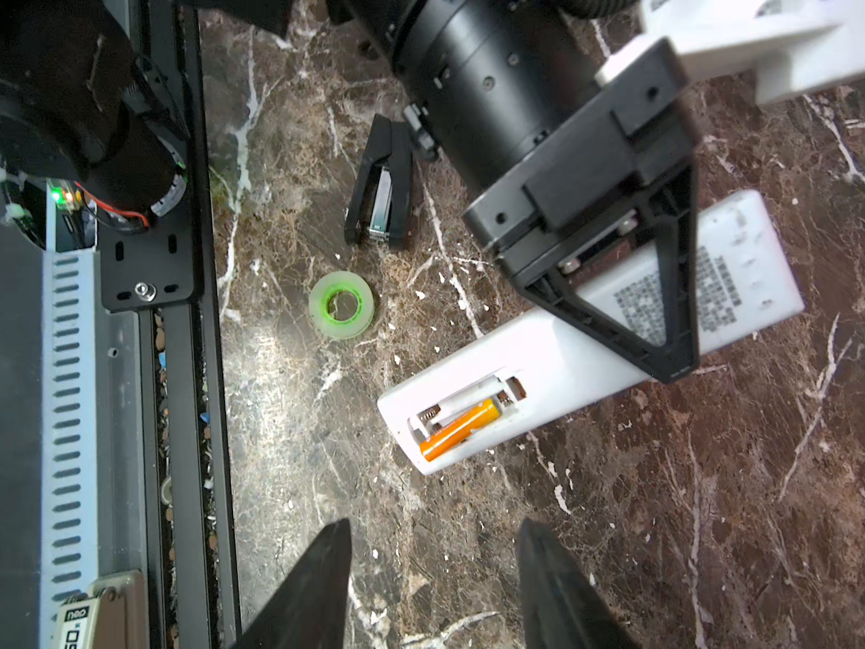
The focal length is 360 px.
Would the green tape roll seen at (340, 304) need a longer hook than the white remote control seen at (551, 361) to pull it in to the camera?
Yes.
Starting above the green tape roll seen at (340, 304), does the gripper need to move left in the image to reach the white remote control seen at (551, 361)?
No.
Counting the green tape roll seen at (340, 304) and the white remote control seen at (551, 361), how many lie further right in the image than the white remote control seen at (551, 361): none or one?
None.
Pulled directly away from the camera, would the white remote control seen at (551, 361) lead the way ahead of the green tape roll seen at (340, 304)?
No.
